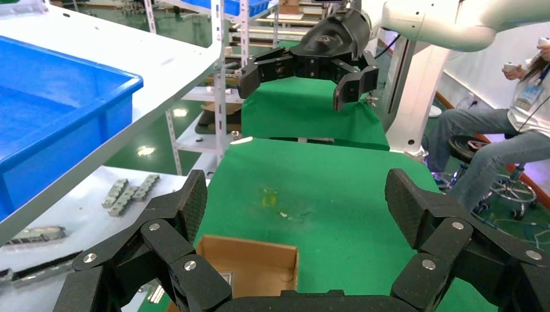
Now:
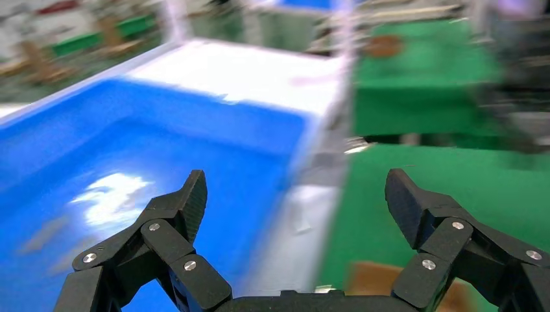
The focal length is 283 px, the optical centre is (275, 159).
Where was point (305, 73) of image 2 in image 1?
[180, 57]
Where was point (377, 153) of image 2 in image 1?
[255, 145]
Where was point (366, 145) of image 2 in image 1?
[249, 139]
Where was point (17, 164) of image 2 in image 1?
out of view
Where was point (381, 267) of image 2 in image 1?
[229, 239]
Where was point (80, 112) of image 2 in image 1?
out of view
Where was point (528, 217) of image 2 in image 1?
[367, 198]
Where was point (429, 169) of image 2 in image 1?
[299, 160]
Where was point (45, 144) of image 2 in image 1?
out of view
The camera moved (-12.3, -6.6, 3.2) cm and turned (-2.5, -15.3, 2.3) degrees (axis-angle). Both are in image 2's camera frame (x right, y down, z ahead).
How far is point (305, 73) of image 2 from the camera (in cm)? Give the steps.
In image 1: (180, 57)
Lens distortion: small
Without the rotation = (180, 57) rotated by (2.5, 15.3, -2.3) degrees = (254, 51)
Shift in x = 254 - 305 = -51 px
Pixels from centre = 254 - 275 = -21 px
Depth = (focal length · move right - pixels from centre · move ahead) / shift = (283 · (-12.3) - (-21) · 3.2) / (-51) = (-3480.9 - (-67.2)) / (-51) = -3413.7 / (-51) = 66.9 cm
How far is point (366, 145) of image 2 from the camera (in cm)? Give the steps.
In image 1: (249, 139)
Lens distortion: small
Without the rotation = (249, 139) rotated by (2.5, 15.3, -2.3) degrees = (324, 126)
Shift in x = 324 - 366 = -42 px
Pixels from centre = 324 - 275 = 49 px
Depth = (focal length · move right - pixels from centre · move ahead) / shift = (283 · (-12.3) - 49 · 3.2) / (-42) = (-3480.9 - 156.8) / (-42) = -3637.7 / (-42) = 86.6 cm
